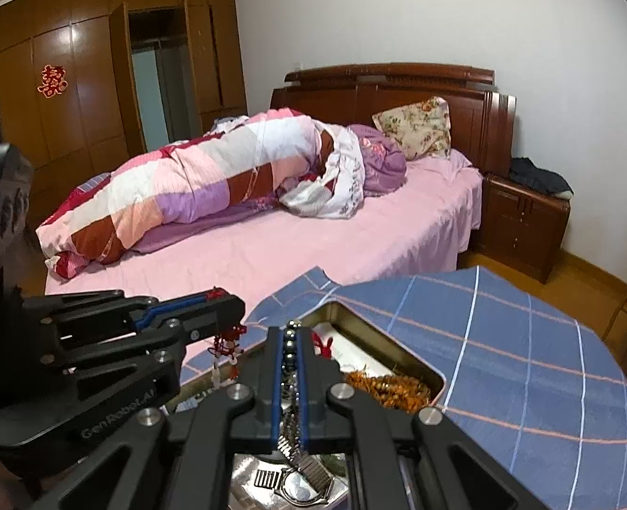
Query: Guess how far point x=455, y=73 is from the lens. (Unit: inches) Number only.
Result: 52.7
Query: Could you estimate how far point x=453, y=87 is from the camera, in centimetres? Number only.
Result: 137.6
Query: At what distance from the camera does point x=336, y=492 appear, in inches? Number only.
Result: 6.6
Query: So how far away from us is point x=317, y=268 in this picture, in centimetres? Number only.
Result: 64.3
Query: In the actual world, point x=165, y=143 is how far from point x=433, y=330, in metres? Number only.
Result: 3.746
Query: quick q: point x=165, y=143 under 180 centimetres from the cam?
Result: Nope.
